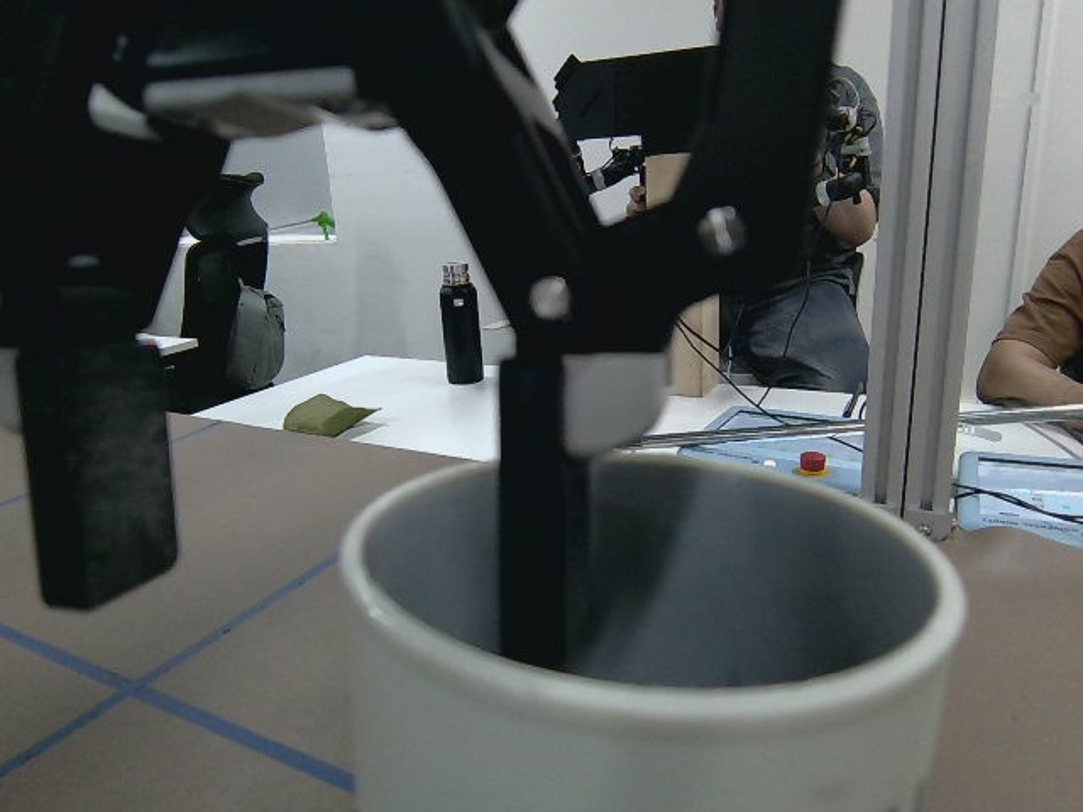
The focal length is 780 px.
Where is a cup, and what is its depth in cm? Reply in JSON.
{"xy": [762, 655], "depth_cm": 16.8}
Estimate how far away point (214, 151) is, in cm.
20.0
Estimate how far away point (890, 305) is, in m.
0.552
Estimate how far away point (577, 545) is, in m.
0.170
